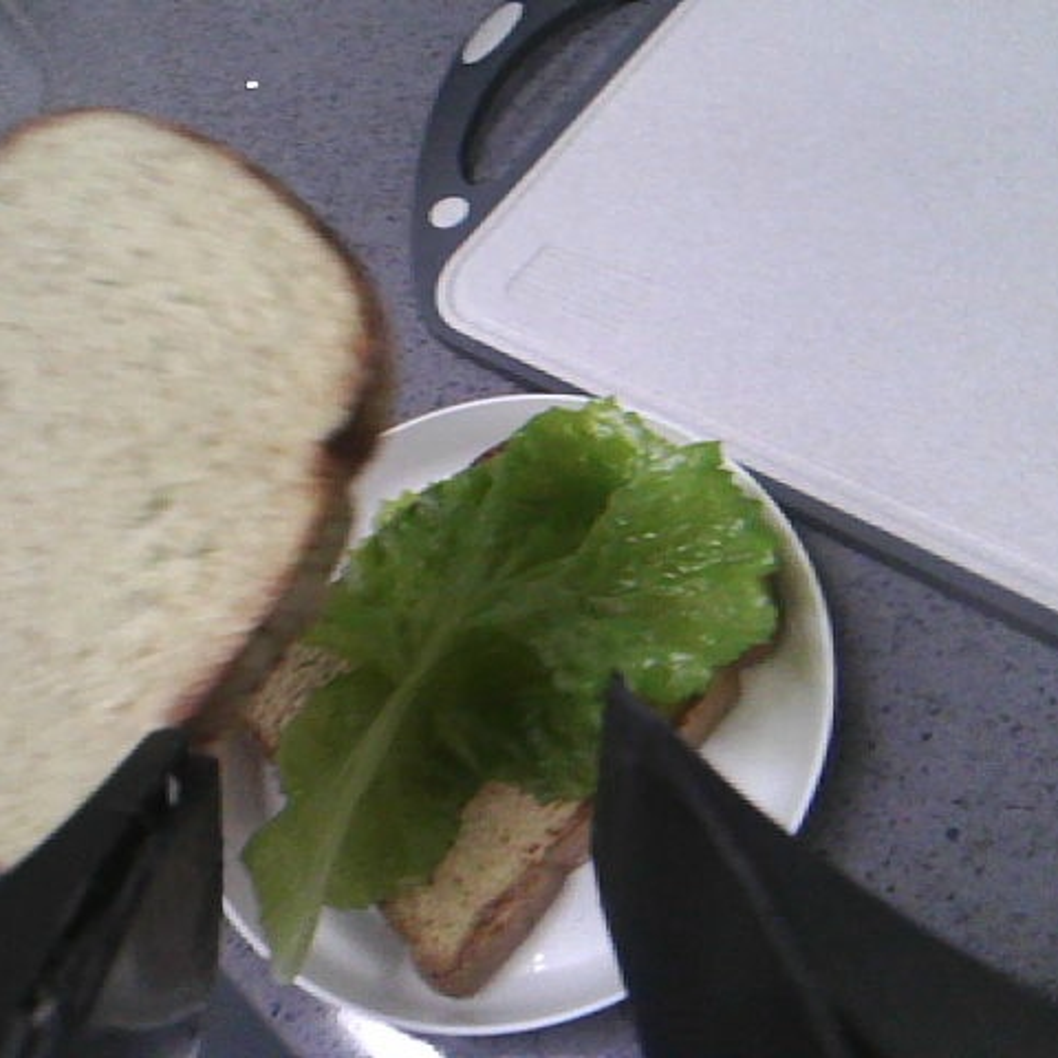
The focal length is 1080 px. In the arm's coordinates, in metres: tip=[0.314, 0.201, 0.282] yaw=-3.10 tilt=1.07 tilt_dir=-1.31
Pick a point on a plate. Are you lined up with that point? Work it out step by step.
Plate: at (765, 748)
Going straight down, the gripper lands: below the picture
Offset right in the picture ≈ 0.032 m
Offset up in the picture ≈ 0.072 m
Picture right, in the arm's axes = (cos(yaw), sin(yaw)) = (cos(-3.10), sin(-3.10)) = (-0.999, -0.042)
Picture up, in the arm's axes = (-sin(yaw), cos(yaw)) = (0.042, -0.999)
Move = offset right × picture right + offset up × picture up = 0.032 × (-0.999, -0.042) + 0.072 × (0.042, -0.999) = (-0.029, -0.073) m
New position = tip + move = (0.314, 0.201) + (-0.029, -0.073) = (0.285, 0.128) m
Length of the move = √((-0.029)² + (-0.073)²) = 0.079 m
Lined up (within 0.02 m)? 0.079 ≥ 0.02, so no
